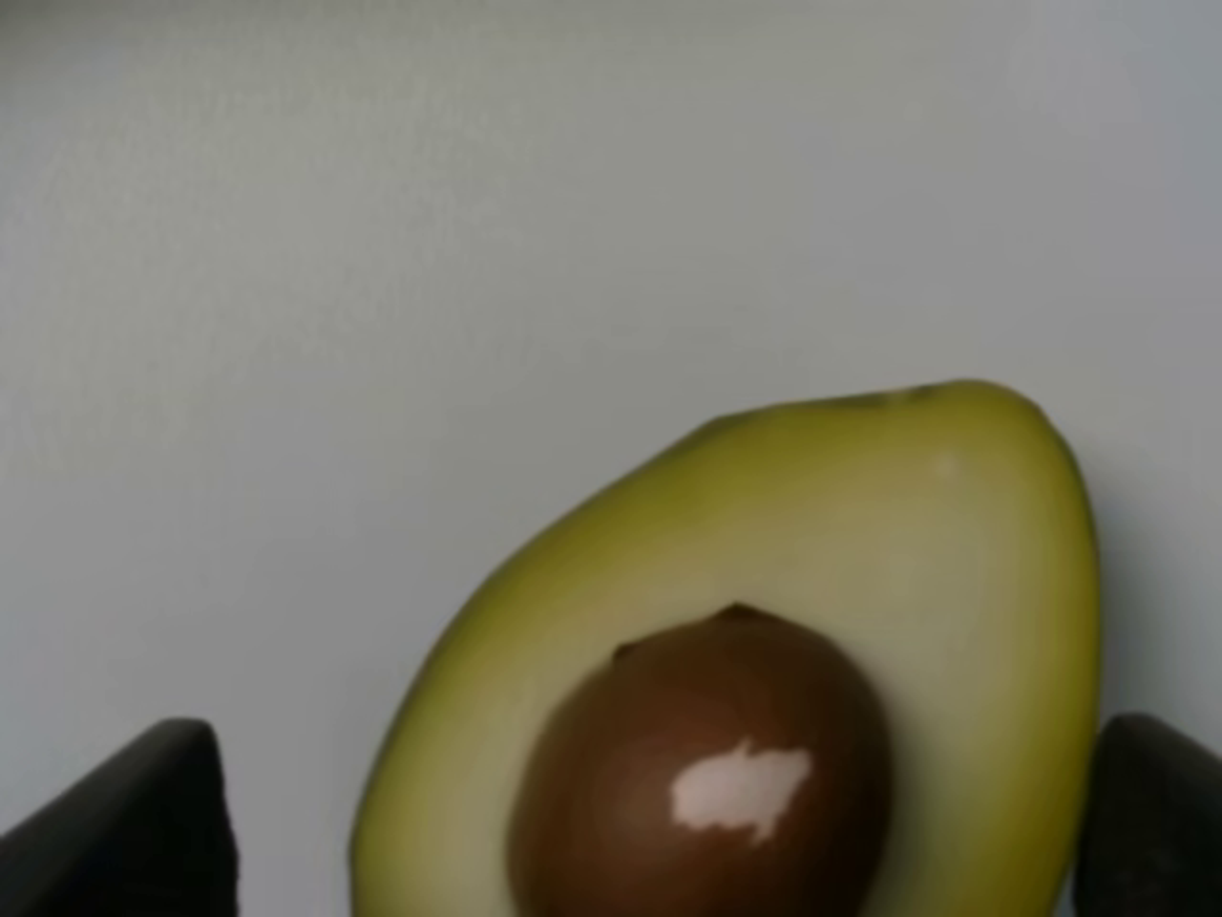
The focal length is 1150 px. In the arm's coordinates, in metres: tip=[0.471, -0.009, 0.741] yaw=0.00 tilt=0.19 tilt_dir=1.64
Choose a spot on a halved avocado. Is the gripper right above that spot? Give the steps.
Halved avocado: pixel (804, 629)
Where the gripper would land: (651, 761)
Gap right in the image ≈ 0.016 m
Gap up in the image ≈ 0.015 m
Image right, in the arm's axes = (cos(yaw), sin(yaw)) = (cos(0.00), sin(0.00)) = (1.000, 0.000)
Image up, in the arm's axes = (-sin(yaw), cos(yaw)) = (0.000, 1.000)
Move = gap right × image right + gap up × image up = 0.016 × (1.000, 0.000) + 0.015 × (0.000, 1.000) = (0.016, 0.015) m
New position = tip + move = (0.471, -0.009) + (0.016, 0.015) = (0.487, 0.006) m
Distance to move = √(0.016² + 0.015²) = 0.022 m
Lined up (within 0.02 m)? 0.022 ≥ 0.02, so no
